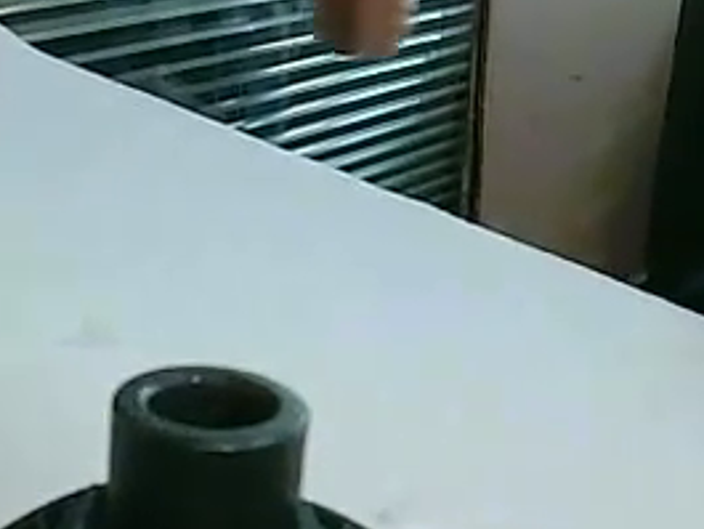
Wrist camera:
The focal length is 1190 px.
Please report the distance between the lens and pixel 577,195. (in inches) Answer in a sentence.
The z-distance from the camera to pixel 577,195 is 65.7 inches.
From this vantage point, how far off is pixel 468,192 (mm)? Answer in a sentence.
The z-distance from the camera to pixel 468,192 is 1489 millimeters.
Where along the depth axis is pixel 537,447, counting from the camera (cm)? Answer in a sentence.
Pixel 537,447 has a depth from the camera of 41.0 centimeters.
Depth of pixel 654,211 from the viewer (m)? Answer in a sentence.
From where the picture was taken, pixel 654,211 is about 1.870 meters away.
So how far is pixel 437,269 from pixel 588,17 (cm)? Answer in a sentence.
The distance separating pixel 437,269 and pixel 588,17 is roughly 105.2 centimeters.
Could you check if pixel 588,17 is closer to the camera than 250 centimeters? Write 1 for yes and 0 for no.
1
